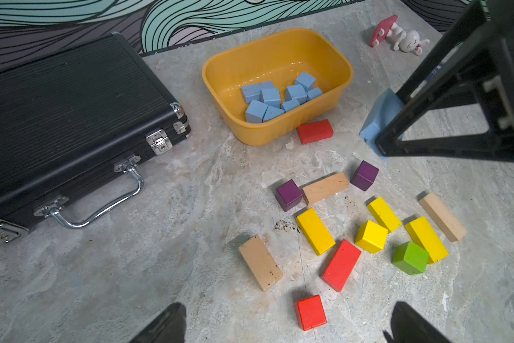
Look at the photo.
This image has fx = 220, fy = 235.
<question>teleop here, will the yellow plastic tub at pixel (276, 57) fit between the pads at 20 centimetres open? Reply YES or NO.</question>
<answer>YES.</answer>
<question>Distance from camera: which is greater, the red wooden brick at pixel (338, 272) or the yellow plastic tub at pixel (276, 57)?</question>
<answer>The yellow plastic tub is more distant.</answer>
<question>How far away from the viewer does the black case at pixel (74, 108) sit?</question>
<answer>That's 29.1 centimetres.</answer>
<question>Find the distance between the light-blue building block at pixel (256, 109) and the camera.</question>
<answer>The camera is 36.8 centimetres from the light-blue building block at pixel (256, 109).</answer>
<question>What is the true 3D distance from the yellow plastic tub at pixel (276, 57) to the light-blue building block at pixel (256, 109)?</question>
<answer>Approximately 14.2 centimetres.</answer>
